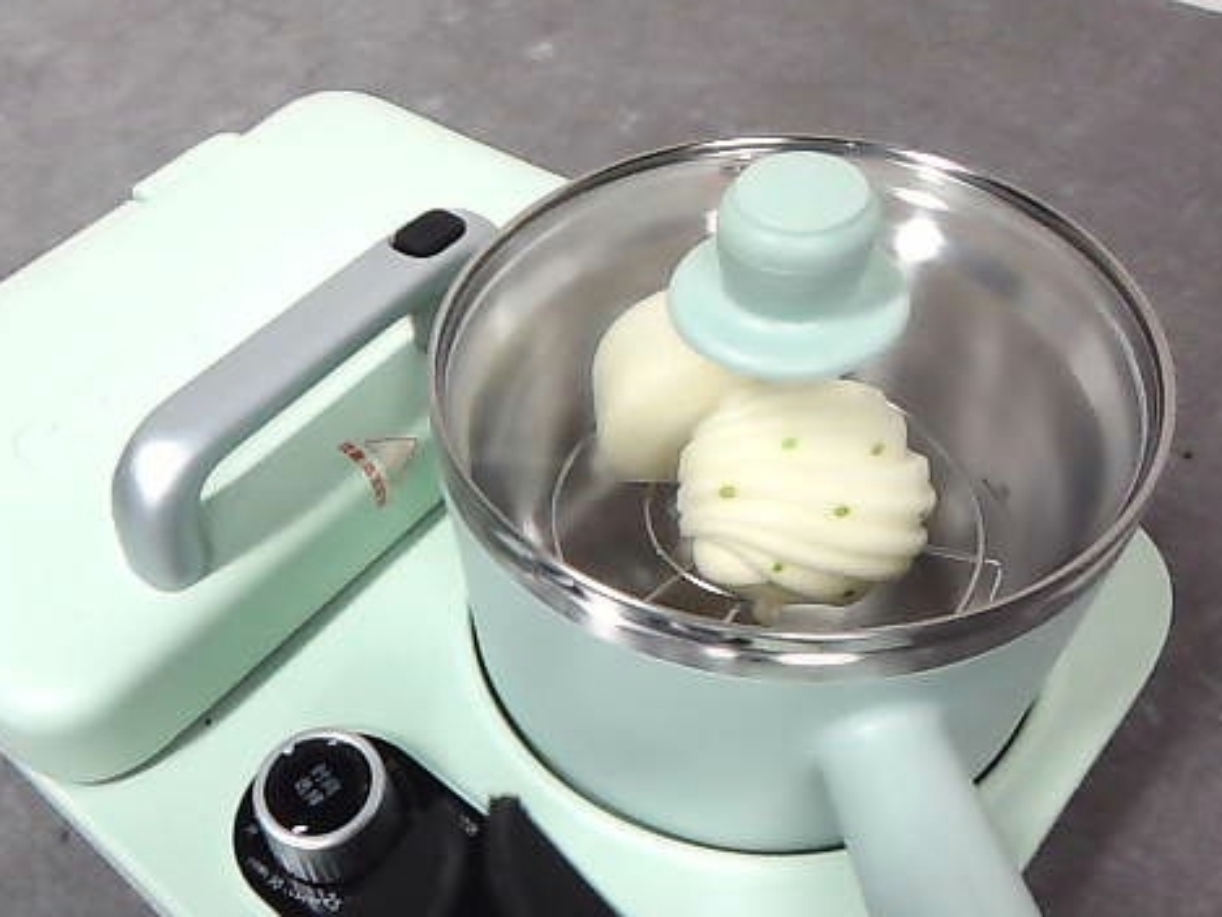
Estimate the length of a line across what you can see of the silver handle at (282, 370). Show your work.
True span ≈ 12.2 cm
Edges: (126, 553), (412, 221)
Apparent span = √((412 - 126)² + (553 - 221)²) = 438 px
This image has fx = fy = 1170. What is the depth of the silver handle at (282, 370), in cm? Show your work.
Distance = focal length × true span / apparent span = 1170 × 12.2 / 438 = 32.6 cm
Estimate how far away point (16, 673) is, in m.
0.30
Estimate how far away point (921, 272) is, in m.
0.29
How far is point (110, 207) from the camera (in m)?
0.57
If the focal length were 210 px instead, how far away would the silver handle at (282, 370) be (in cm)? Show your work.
Distance = focal length × true span / apparent span = 210 × 12.2 / 438 = 5.8 cm
